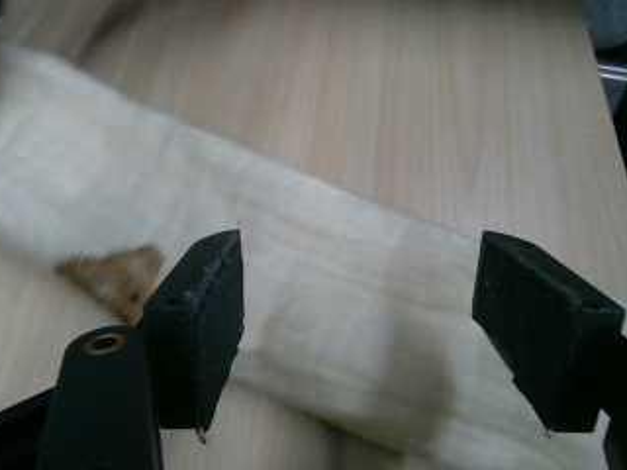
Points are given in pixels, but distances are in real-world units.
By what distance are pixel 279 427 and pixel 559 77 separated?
0.20m

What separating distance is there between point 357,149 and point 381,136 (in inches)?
0.51

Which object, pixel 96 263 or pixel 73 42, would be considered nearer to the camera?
pixel 96 263

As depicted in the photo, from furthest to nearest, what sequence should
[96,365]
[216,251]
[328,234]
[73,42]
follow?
[73,42], [328,234], [216,251], [96,365]

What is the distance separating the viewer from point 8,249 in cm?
15.3

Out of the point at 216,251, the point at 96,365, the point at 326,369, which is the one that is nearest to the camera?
the point at 96,365

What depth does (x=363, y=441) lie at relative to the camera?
12.8 cm

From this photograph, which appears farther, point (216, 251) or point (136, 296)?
point (136, 296)

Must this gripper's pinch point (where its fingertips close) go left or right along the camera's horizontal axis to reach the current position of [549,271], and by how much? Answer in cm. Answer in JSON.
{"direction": "right", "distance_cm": 3.2}

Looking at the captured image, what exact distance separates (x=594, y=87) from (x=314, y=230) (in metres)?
0.16

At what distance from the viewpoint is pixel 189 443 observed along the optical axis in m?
0.13

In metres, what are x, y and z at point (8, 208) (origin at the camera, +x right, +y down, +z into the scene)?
(-0.114, -0.010, 0.161)

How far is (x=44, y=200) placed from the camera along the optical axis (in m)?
0.16

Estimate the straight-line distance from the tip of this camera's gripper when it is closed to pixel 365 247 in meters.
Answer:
0.04

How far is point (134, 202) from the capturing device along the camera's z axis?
0.536 feet

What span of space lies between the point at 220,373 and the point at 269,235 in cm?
8.1

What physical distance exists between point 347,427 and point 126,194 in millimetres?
116

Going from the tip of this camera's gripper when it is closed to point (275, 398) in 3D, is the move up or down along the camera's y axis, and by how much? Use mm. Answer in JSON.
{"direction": "down", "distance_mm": 44}

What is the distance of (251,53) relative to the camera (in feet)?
0.66

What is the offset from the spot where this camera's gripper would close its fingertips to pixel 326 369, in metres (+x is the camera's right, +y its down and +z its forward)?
(-0.008, 0.036, 0.024)

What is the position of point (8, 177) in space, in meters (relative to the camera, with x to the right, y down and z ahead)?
(-0.118, -0.022, 0.167)

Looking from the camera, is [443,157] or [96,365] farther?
[443,157]

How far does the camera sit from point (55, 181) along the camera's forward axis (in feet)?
0.55

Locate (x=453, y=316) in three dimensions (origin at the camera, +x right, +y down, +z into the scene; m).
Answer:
(0.049, 0.028, 0.146)

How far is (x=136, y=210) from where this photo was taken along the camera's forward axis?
162mm

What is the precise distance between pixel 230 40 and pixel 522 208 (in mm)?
154

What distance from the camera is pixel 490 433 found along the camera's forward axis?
13.0cm
